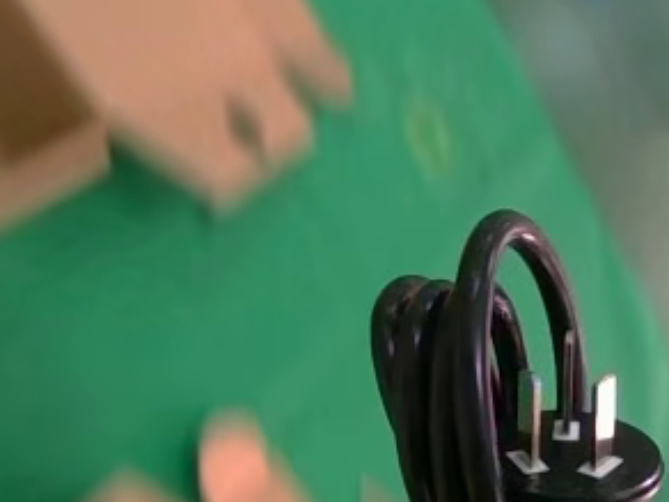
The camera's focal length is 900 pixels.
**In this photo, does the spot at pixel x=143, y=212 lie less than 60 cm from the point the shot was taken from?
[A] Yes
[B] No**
A

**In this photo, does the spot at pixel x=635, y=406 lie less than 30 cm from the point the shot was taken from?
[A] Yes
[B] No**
B

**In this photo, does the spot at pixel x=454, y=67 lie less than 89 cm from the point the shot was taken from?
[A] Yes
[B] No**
A

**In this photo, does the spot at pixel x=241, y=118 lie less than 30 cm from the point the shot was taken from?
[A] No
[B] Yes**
A

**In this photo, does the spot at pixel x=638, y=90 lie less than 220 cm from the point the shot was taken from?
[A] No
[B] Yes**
A

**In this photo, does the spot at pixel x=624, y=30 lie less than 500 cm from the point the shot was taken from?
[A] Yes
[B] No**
A

